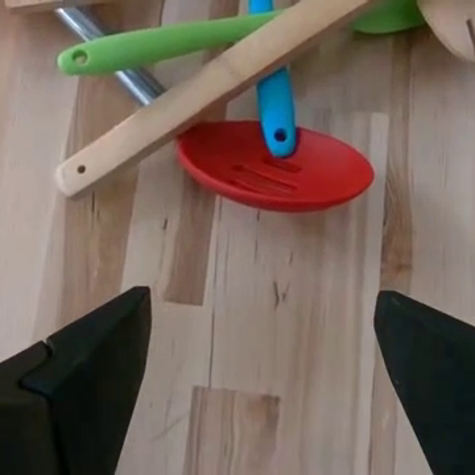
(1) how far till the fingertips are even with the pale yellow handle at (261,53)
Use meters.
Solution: That'd be 0.132 m.
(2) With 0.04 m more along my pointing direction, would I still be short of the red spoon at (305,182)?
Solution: Yes.
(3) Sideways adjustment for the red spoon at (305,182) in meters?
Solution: That's 0.026 m right.
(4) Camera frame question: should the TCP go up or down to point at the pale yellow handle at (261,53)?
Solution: Head up to aim at the pale yellow handle at (261,53).
